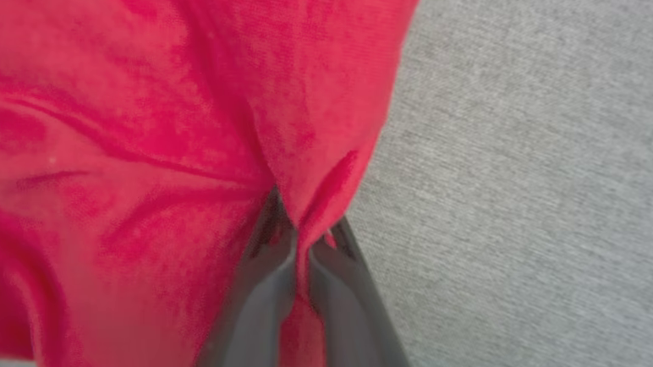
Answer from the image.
Looking at this photo, what's the depth of the spot at (625, 99), in centimeters? Round it.

14

What's the depth of the spot at (468, 318) in this frame, in centimeters? Round it.

14

What's the z-distance of the spot at (560, 241) from the camera, in centimeters? Round it.

14

